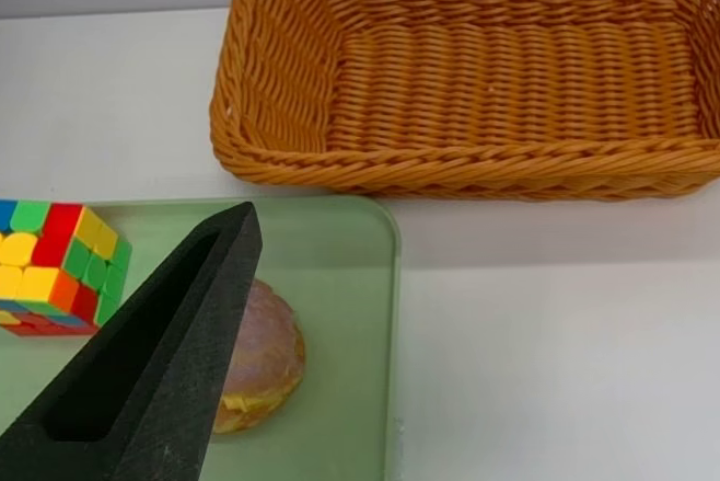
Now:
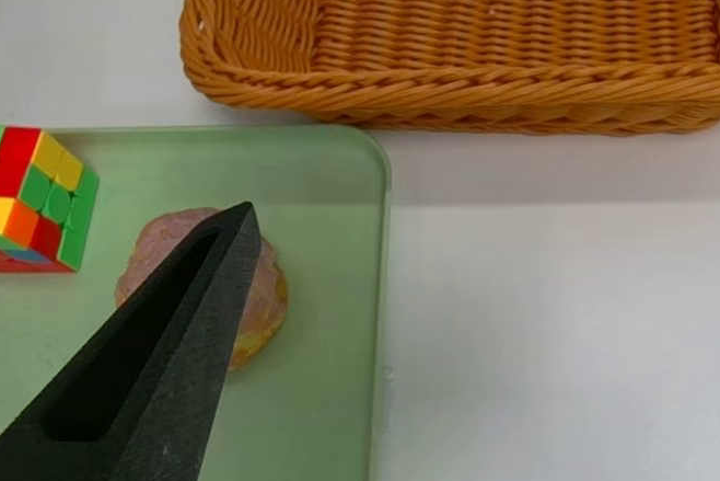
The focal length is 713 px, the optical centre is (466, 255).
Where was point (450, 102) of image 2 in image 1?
[453, 177]
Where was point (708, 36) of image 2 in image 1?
[690, 108]
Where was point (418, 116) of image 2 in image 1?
[425, 186]
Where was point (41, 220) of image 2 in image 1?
[80, 287]
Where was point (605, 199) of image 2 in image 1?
[599, 260]
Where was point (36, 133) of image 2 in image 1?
[78, 208]
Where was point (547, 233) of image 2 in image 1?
[546, 293]
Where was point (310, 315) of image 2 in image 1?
[326, 372]
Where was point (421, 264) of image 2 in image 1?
[429, 323]
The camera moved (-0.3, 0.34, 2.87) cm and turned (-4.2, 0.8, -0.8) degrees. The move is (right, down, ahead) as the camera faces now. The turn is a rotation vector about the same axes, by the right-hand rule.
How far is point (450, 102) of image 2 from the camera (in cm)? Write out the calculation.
Match in image 1: (453, 177)
Lens distortion: small
Without the rotation = (453, 177) rotated by (4.2, -0.8, 0.8) degrees = (444, 123)
Disparity in y = 123 - 102 = 21 px
Pixels from centre = 123 - 255 = -132 px
Depth = (focal length * move down - pixels from centre * move ahead) / disparity = (713 * 0.34 - (-132) * 2.87) / 21 = (242.42 - (-378.84)) / 21 = 621.26 / 21 = 29.6 cm
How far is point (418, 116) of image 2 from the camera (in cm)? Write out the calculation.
Match in image 1: (425, 186)
Lens distortion: small
Without the rotation = (425, 186) rotated by (4.2, -0.8, 0.8) degrees = (416, 132)
Disparity in y = 132 - 116 = 16 px
Pixels from centre = 132 - 255 = -123 px
Depth = (focal length * move down - pixels from centre * move ahead) / disparity = (713 * 0.34 - (-123) * 2.87) / 16 = (242.42 - (-353.01)) / 16 = 595.43 / 16 = 37.2 cm
